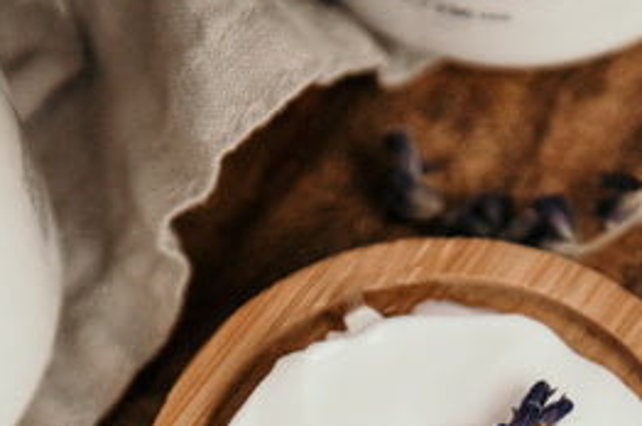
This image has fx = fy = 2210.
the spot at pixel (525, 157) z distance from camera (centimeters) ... 34.9
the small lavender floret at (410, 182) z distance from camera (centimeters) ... 34.1
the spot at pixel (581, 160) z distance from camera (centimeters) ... 34.9
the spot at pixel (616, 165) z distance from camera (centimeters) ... 34.8
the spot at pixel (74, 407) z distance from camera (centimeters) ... 33.7
